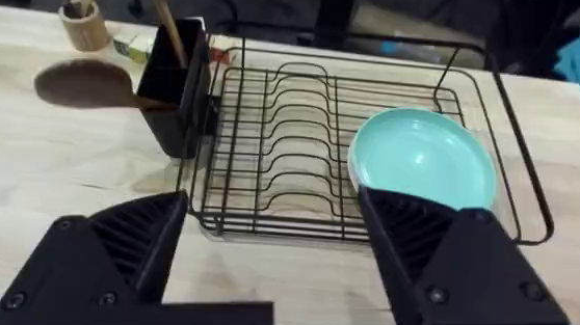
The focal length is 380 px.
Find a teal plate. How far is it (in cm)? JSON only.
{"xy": [419, 157], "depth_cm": 49.6}
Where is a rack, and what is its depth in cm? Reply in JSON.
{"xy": [266, 182], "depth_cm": 51.1}
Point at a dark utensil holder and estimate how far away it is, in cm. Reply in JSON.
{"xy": [174, 84], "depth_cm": 47.8}
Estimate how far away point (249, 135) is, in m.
0.549
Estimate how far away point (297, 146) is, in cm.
54.5
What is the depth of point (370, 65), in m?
0.646
